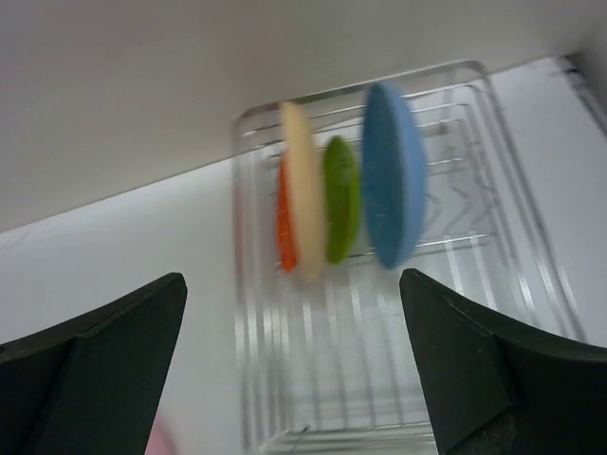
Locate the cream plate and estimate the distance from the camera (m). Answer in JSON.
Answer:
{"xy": [302, 189], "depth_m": 0.315}

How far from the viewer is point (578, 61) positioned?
0.543 m

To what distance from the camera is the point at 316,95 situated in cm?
51.4

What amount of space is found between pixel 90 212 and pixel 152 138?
0.643 feet

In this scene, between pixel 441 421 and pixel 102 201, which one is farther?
pixel 102 201

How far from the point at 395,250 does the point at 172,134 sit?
0.351m

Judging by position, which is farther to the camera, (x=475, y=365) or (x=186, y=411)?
(x=186, y=411)

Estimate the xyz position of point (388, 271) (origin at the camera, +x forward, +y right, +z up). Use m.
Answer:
(0.474, 0.105, -0.052)

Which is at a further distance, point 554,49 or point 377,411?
point 554,49

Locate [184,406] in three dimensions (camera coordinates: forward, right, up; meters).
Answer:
(0.468, -0.152, -0.221)

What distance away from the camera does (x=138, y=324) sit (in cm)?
10.8

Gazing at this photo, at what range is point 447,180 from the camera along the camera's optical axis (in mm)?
503

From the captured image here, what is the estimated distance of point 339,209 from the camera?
0.404 m

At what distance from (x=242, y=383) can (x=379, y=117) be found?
1.154 ft

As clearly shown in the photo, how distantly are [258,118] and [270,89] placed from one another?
0.055 m

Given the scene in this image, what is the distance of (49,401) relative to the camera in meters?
0.071

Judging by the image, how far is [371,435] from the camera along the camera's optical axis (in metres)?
0.413

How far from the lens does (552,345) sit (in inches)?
2.86
